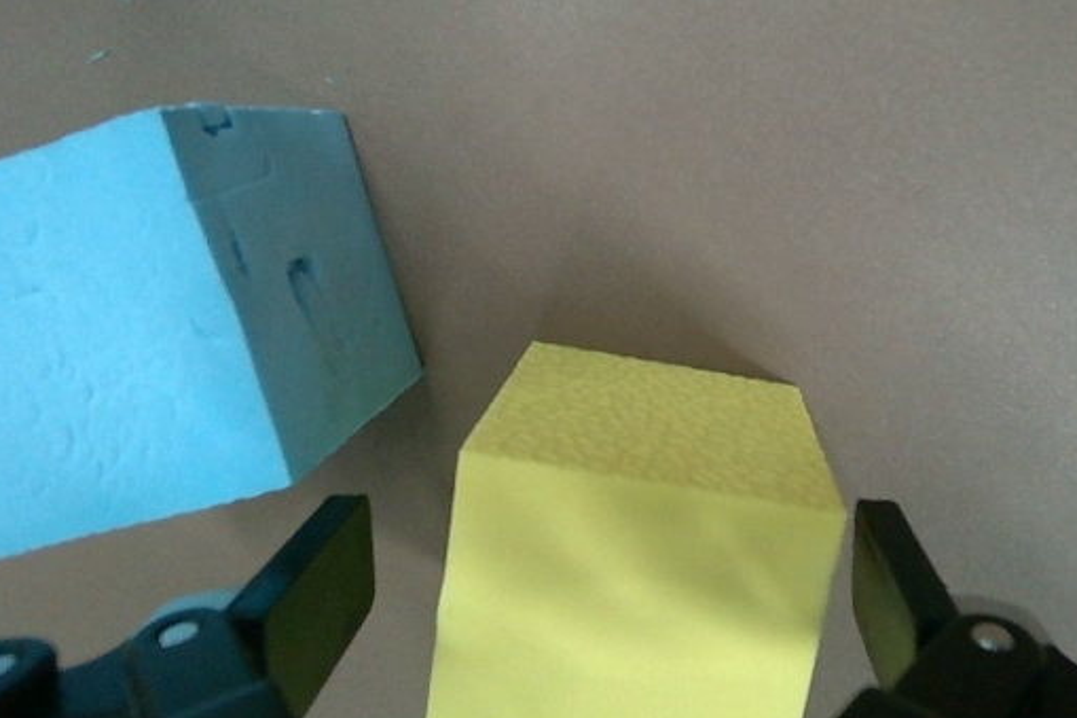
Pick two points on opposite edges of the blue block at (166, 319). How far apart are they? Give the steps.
True size: about 6.0 cm
Endpoints: (118, 120), (211, 505)
Size in the image = sqrt((211 - 118)^2 + (505 - 120)^2) = 396 px
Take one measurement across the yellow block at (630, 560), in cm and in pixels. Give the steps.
True size: about 5.6 cm
Endpoints: (451, 537), (826, 587)
Size in the image = sqrt((826 - 451)^2 + (587 - 537)^2) = 378 px
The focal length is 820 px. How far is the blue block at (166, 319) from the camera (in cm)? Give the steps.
Depth = focal length * true size / size in the image = 820 * 6.0 / 396 = 12.4 cm
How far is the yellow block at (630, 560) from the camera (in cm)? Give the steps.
Depth = focal length * true size / size in the image = 820 * 5.6 / 378 = 12.1 cm
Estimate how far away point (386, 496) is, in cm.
19.1
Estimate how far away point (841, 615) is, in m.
0.19
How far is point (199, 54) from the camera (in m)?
0.18
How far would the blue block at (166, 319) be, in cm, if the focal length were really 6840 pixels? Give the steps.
Depth = focal length * true size / size in the image = 6840 * 6.0 / 396 = 103.6 cm
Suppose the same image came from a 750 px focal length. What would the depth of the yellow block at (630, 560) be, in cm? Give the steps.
Depth = focal length * true size / size in the image = 750 * 5.6 / 378 = 11.1 cm
